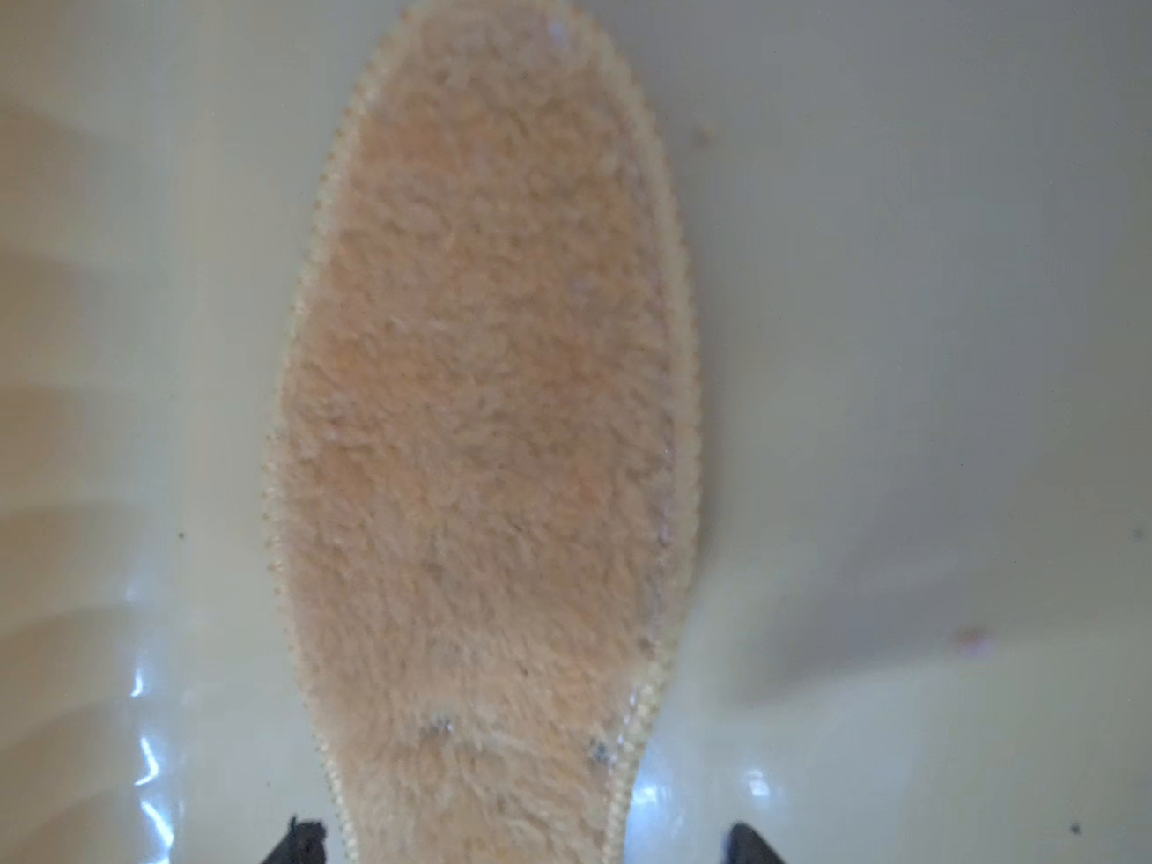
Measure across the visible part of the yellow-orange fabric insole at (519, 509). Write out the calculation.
Actual size ≈ 7.9 cm
Opposite edges: (273, 509), (697, 509)
Size in the image = 697 - 273 = 424 px
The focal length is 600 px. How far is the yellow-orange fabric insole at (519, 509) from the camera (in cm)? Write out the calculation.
Distance = focal length · actual size / size in the image = 600 · 7.9 / 424 = 11.2 cm
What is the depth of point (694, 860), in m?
0.120
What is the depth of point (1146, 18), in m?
0.078
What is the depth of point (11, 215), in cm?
9.7
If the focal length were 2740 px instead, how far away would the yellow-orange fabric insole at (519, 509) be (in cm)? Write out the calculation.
Distance = focal length · actual size / size in the image = 2740 · 7.9 / 424 = 51.1 cm
